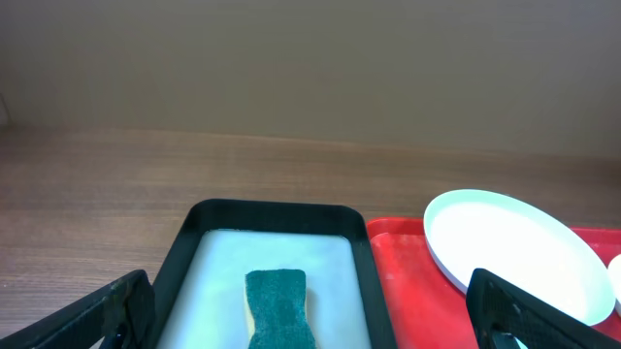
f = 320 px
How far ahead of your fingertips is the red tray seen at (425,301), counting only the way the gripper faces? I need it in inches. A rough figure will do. 6 in.
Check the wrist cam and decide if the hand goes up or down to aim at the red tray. Down.
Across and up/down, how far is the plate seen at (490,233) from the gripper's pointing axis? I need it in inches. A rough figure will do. 9 in right, then 6 in down.
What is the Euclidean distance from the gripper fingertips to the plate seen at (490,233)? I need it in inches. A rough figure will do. 14 in.
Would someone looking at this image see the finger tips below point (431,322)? No.
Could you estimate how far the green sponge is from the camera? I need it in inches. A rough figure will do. 10 in.
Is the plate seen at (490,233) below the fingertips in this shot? No.
